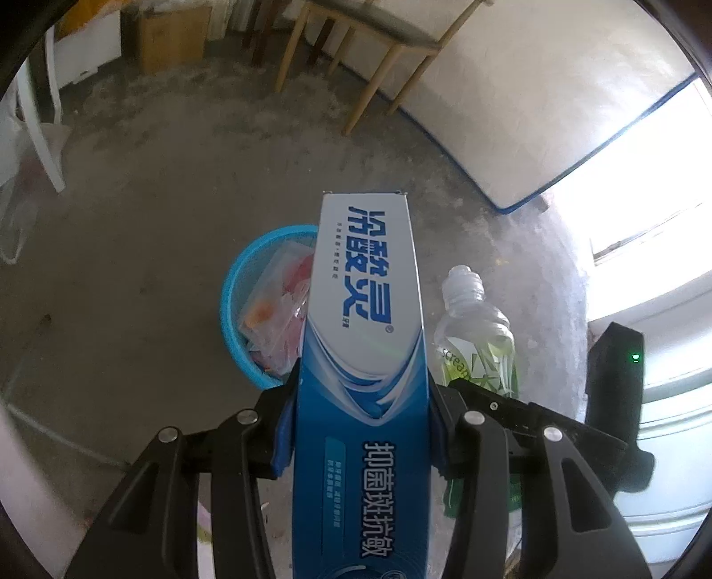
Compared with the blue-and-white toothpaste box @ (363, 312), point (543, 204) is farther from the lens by 1.25 m.
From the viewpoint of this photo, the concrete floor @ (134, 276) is 0.44 m away.
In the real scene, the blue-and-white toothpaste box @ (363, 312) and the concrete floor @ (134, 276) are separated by 0.57 m, point to point.
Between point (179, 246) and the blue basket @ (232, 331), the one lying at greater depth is point (179, 246).
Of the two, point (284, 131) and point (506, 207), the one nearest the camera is point (284, 131).
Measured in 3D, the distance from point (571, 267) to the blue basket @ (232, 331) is 1.83 m.
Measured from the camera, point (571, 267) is 1.33 m away.
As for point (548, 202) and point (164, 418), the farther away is point (548, 202).
